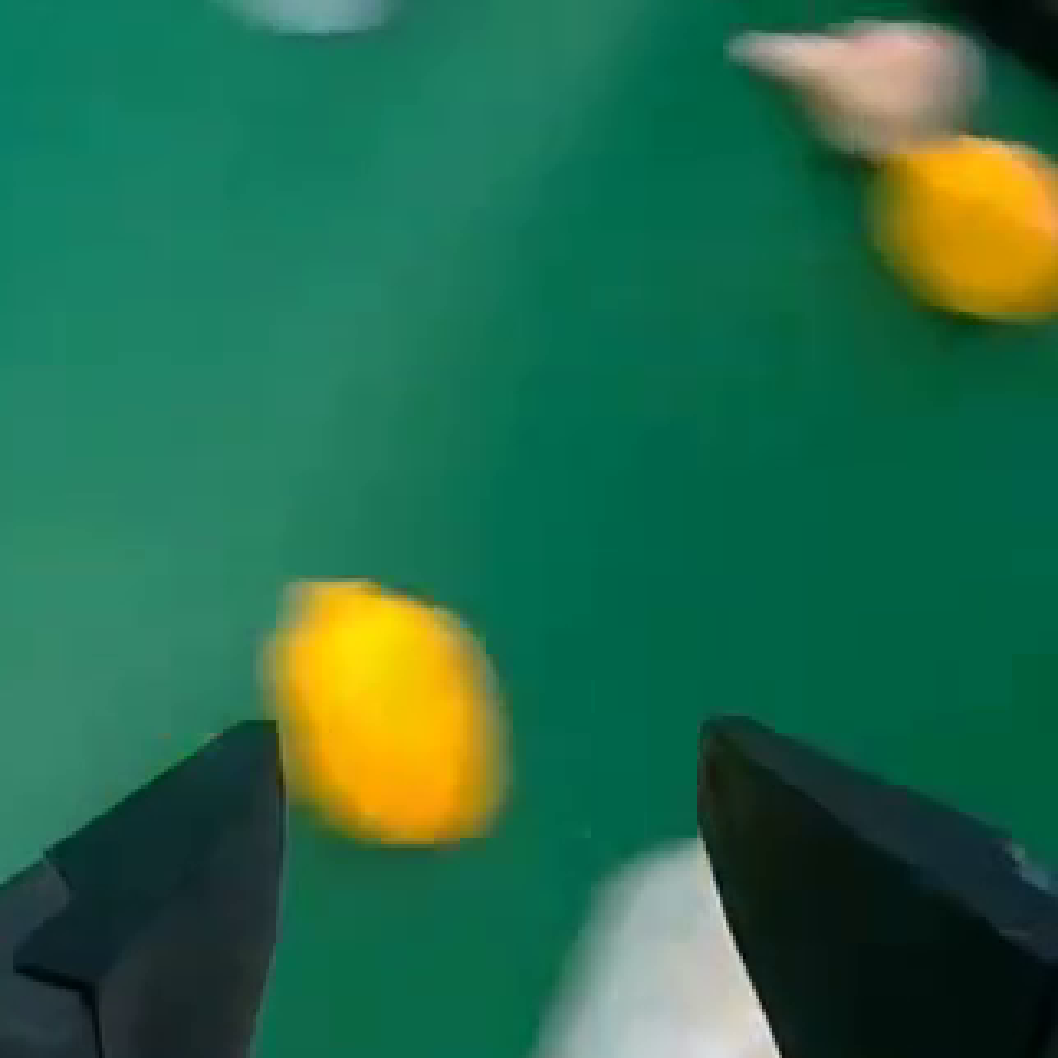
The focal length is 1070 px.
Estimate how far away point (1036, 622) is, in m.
0.36
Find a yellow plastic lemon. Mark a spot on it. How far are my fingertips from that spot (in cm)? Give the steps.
Where the fingertips would meet: at (488, 785), depth ≈ 11.0 cm
Yellow plastic lemon: at (376, 671), depth ≈ 25.7 cm
Forward = object depth − fingertip depth = 25.7 − 11.0 = 14.7 cm
Right of the fingertips ≈ -1.3 cm
Down from the fingertips ≈ -0.2 cm
Distance = √(forward² + right² + down²) = √(14.7² + (-1.3)² + (-0.2)²) = 14.8 cm
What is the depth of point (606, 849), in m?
0.31
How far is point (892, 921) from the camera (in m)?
0.07
